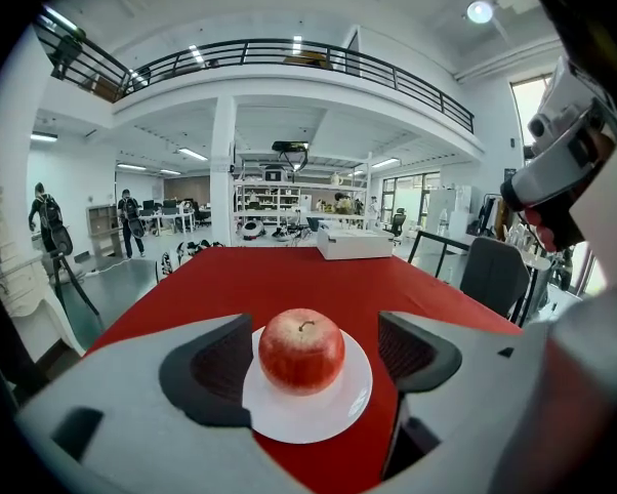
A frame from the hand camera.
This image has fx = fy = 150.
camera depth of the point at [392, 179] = 465.8 cm
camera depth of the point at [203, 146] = 352.3 cm
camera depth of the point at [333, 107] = 173.3 cm
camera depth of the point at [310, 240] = 237.6 cm
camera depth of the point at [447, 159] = 310.1 cm
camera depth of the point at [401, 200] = 483.5 cm
